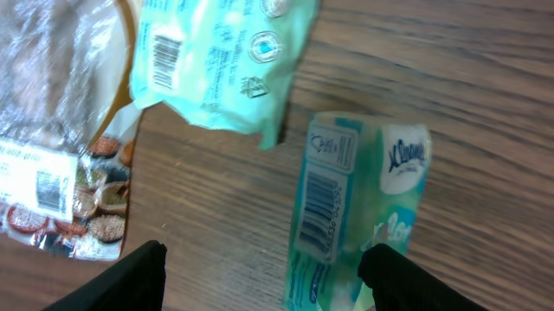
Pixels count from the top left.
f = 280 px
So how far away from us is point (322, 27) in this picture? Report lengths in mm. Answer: 128
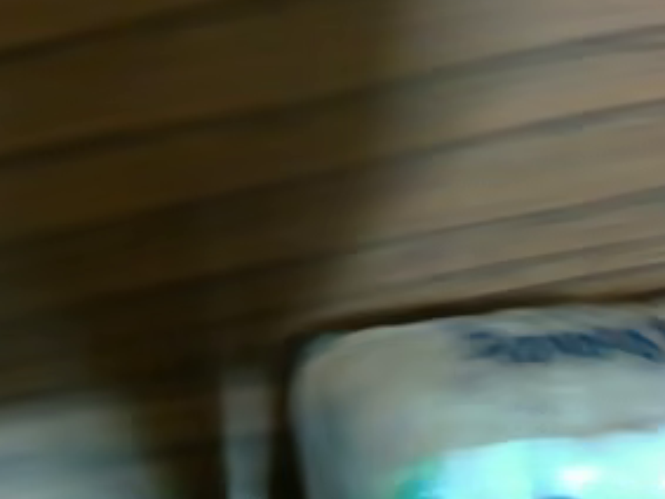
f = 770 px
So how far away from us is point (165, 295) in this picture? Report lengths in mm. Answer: 80
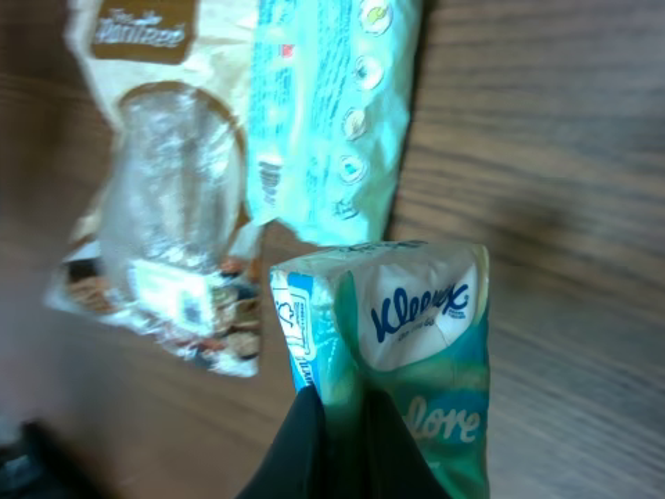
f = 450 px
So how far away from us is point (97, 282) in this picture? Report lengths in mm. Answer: 299
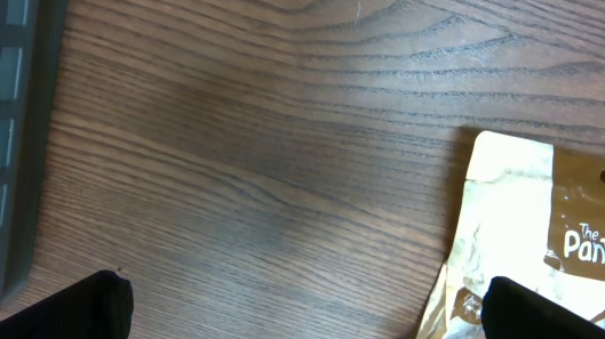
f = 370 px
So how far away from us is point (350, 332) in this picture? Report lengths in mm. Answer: 259
